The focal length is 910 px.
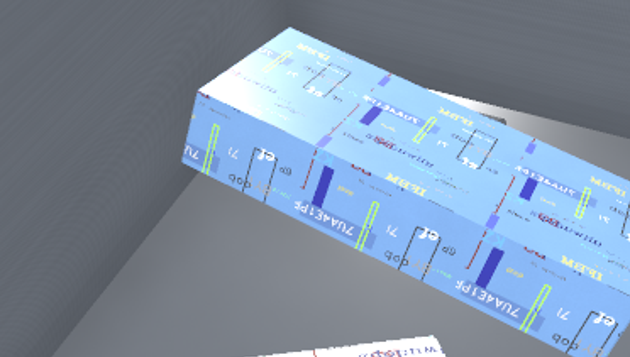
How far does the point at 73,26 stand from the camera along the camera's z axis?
0.39 meters

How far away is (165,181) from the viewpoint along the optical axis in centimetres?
49.5

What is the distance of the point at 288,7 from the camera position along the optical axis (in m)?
0.58

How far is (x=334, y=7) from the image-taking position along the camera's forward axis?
560mm

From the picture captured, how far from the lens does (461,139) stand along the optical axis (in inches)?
15.28

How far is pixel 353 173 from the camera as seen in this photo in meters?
0.35

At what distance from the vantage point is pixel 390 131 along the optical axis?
1.237 ft

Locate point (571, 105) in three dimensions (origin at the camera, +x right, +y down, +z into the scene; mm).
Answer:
(146, -41, 530)

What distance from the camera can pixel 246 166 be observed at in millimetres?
367

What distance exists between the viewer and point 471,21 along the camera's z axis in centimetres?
52.3
